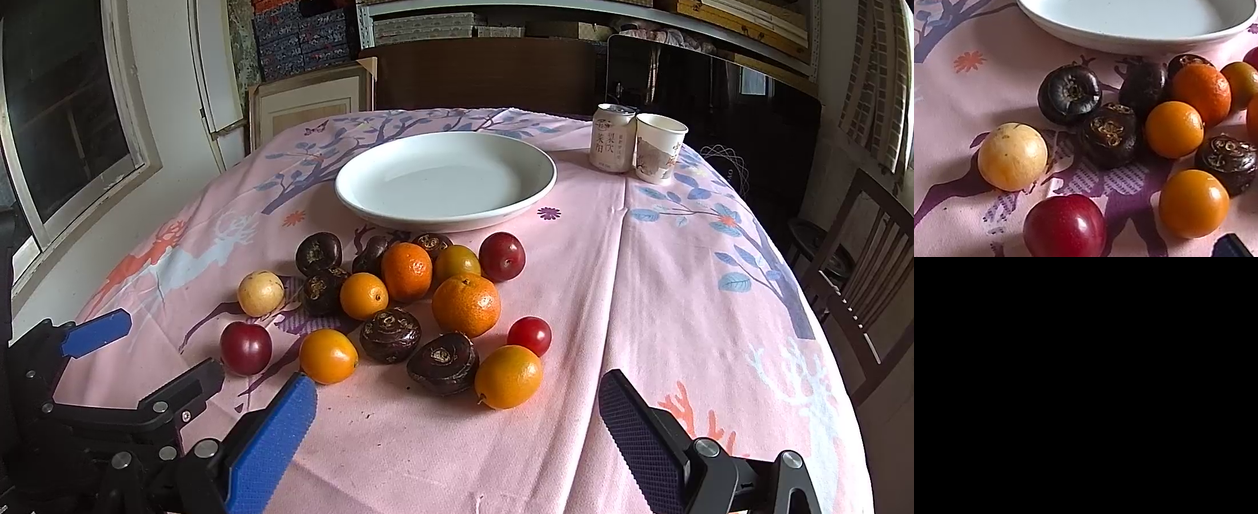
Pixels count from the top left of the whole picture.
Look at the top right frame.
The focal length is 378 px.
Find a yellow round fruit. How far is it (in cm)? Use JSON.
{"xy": [1011, 156], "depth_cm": 21.7}
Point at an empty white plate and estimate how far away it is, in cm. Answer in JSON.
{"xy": [1137, 0], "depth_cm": 40.5}
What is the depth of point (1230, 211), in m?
0.20
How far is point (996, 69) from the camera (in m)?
0.33
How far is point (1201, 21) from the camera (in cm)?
36.1
